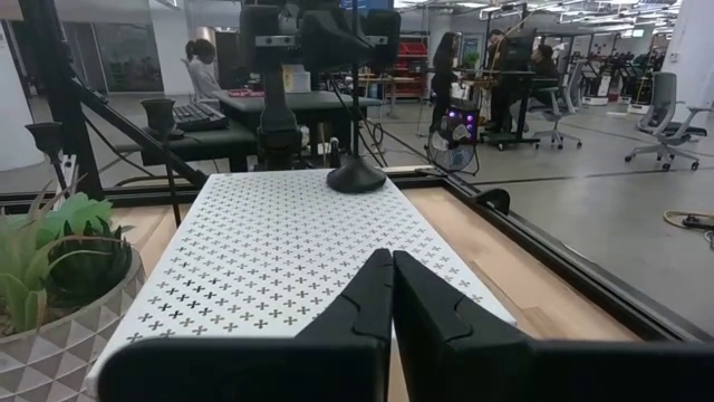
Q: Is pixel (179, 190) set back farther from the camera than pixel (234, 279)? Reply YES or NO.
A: YES.
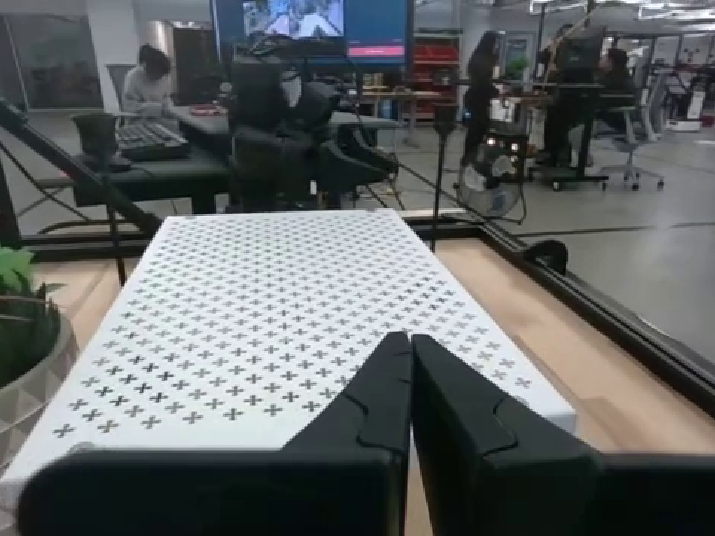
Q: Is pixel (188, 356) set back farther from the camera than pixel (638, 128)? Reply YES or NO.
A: NO.
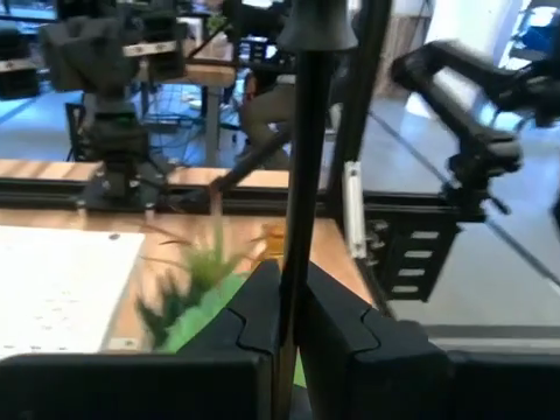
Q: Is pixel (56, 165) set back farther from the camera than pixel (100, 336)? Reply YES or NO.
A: YES.
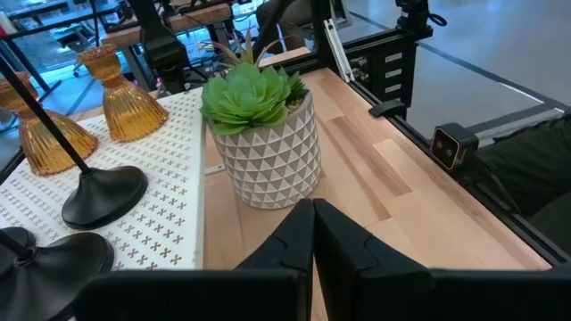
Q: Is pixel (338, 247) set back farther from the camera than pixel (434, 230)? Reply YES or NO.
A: NO.
